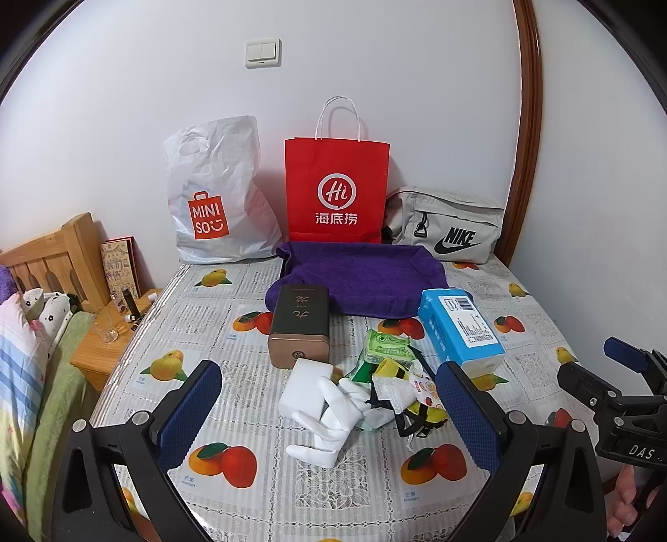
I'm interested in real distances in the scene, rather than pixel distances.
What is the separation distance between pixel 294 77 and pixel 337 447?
743 millimetres

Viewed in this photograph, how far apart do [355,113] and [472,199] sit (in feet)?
1.28

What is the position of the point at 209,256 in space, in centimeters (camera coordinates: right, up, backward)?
(-27.9, 7.7, -54.5)

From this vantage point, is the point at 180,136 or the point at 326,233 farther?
the point at 326,233

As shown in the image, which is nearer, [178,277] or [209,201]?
[209,201]

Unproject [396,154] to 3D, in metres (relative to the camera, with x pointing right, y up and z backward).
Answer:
(0.181, 0.366, -0.608)

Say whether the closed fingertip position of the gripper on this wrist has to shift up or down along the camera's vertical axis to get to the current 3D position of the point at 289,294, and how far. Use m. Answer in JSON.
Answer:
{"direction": "up", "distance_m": 0.027}

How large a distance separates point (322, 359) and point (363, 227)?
1.186ft

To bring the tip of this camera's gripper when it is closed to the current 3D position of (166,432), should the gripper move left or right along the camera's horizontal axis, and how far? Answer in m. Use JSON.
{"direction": "left", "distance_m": 0.050}

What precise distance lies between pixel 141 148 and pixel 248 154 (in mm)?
427

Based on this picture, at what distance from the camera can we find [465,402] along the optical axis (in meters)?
0.08

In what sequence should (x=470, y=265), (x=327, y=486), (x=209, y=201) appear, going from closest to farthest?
(x=327, y=486), (x=209, y=201), (x=470, y=265)

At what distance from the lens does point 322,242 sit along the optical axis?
24.07 inches

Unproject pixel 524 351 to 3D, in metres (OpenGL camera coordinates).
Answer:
(0.370, -0.117, -0.373)

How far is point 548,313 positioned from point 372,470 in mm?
723

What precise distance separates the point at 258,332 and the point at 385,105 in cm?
62.0

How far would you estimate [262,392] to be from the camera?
1.030 feet

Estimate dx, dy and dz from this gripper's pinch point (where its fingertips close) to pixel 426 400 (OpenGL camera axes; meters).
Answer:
(0.104, -0.084, -0.111)

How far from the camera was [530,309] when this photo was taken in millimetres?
477

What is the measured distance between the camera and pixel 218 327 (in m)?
0.41

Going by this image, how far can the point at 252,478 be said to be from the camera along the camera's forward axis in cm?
21.7

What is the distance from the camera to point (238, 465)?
22.6cm

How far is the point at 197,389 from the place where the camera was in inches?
3.23

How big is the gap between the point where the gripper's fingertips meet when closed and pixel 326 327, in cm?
20.7

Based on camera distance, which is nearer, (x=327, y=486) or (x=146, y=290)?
(x=327, y=486)

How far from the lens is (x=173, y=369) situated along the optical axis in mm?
323

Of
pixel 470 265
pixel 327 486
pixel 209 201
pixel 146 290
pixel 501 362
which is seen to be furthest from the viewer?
pixel 146 290
